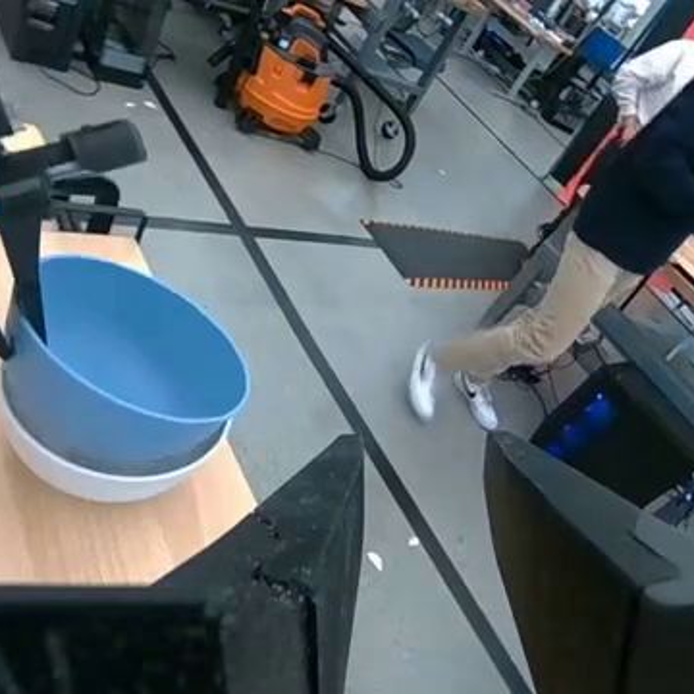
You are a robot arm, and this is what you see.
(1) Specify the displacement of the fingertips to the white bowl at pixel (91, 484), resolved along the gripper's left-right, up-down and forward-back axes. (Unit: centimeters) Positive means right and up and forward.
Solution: -17.1, -14.6, 21.7
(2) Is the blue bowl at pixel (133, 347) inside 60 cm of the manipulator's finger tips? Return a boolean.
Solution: true
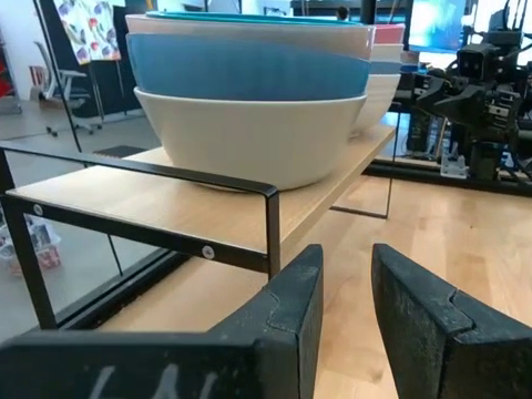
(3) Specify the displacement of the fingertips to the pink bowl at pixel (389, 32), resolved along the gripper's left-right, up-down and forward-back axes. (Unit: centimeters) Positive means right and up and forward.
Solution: 6.6, 9.7, 32.4
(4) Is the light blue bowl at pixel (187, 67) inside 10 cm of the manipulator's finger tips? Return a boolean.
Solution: false
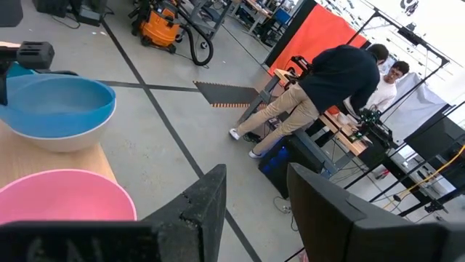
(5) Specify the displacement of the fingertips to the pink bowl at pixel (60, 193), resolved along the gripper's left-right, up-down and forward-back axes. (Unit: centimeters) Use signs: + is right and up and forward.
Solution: -25.2, -13.7, 17.5
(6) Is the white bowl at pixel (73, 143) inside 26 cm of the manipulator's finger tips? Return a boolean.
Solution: false
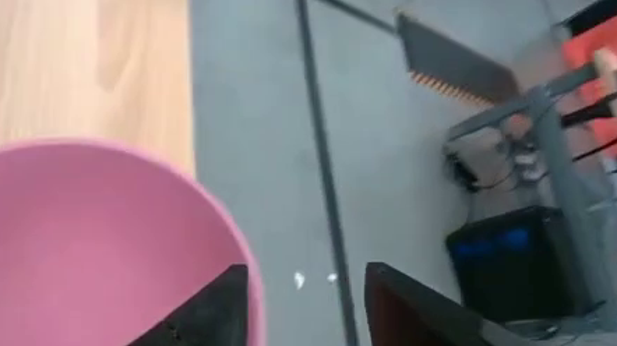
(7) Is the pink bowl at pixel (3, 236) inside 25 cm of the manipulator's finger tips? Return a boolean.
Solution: true
